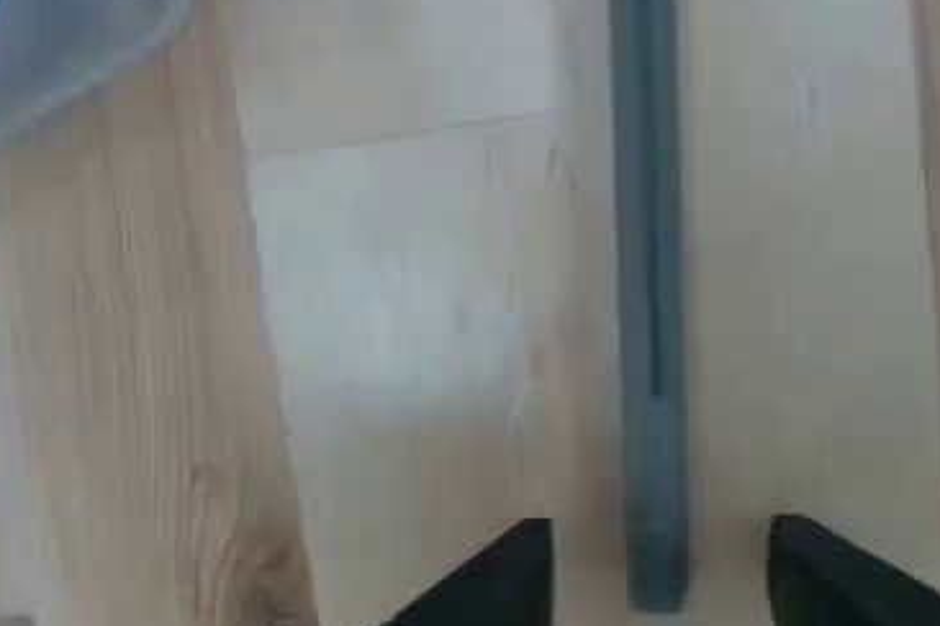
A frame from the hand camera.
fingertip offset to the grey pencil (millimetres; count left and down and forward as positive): [4, -38, 10]
